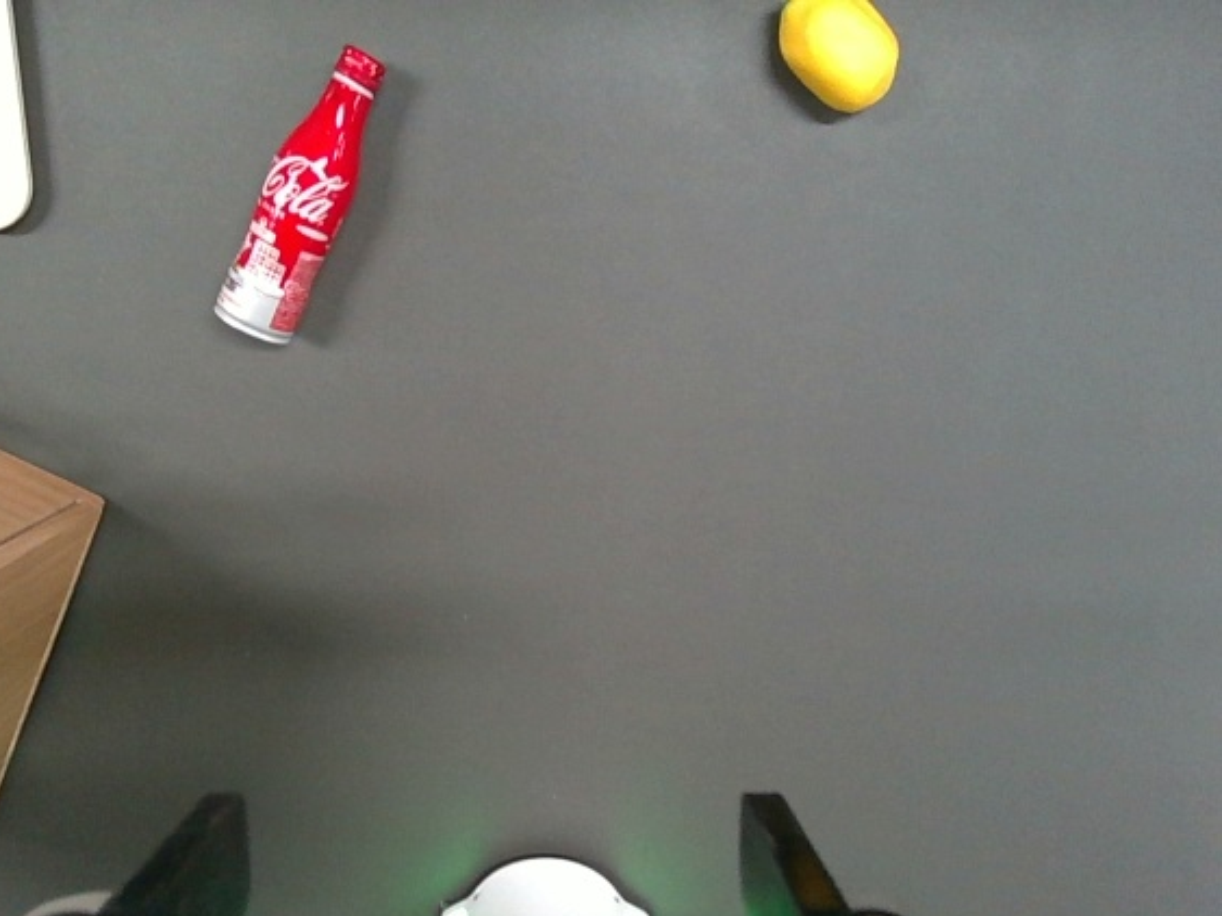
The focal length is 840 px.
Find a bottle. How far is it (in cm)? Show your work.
Pixel: (313, 179)
Opposite edges: (246, 333), (367, 54)
Apparent size = √((367 − 246)² + (333 − 54)²) = 304 px
Actual size ≈ 18.5 cm
Depth = focal length × actual size ÷ apparent size = 840 × 18.5 ÷ 304 = 51.1 cm
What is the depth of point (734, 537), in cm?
63.6
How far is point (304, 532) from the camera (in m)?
0.635
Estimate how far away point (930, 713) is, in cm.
68.7
